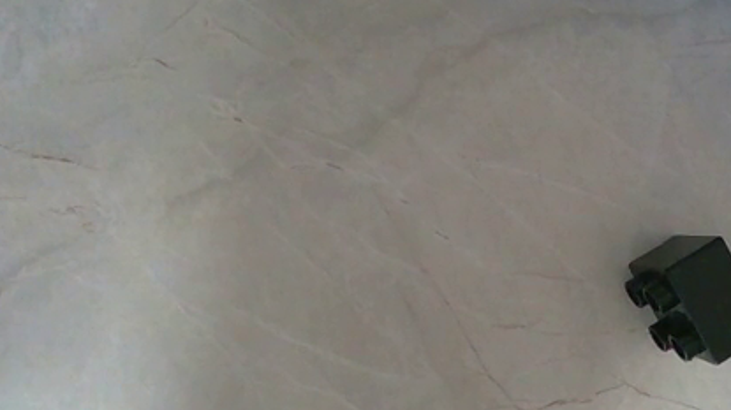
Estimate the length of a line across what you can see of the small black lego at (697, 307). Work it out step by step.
Real span ≈ 3.9 cm
Edge pixels: (663, 243), (725, 358)
Span in pixels = √((725 - 663)² + (358 - 243)²) = 131 px
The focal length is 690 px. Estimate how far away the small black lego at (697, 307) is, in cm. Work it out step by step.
Depth = focal length × real span / span in pixels = 690 × 3.9 / 131 = 20.5 cm
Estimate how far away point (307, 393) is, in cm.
21.5
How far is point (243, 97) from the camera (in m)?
0.209
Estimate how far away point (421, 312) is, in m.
0.217
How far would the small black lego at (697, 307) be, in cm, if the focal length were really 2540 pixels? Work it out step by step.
Depth = focal length × real span / span in pixels = 2540 × 3.9 / 131 = 75.6 cm
